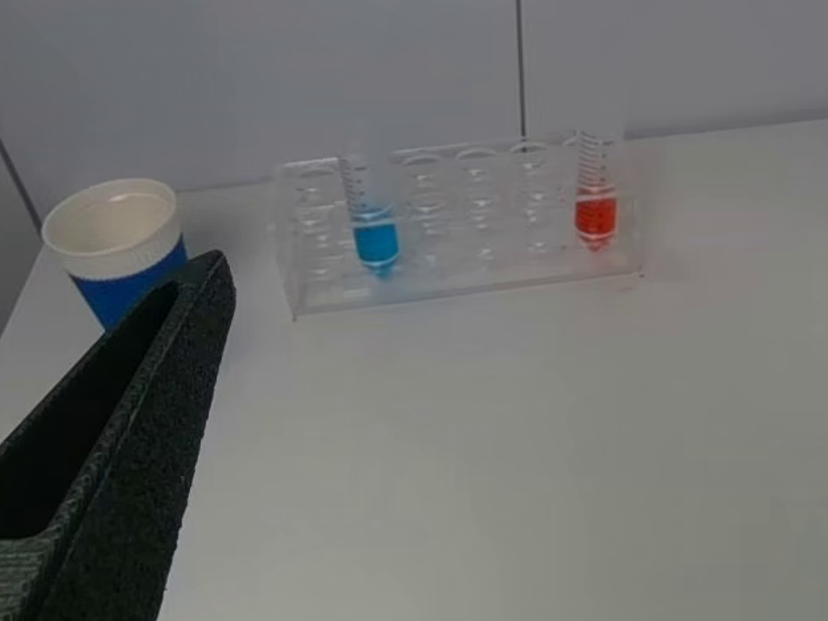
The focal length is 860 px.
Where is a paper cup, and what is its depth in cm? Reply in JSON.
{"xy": [109, 228], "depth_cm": 54.1}
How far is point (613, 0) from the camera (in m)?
0.659
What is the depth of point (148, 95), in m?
0.661
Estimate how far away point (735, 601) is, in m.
0.401
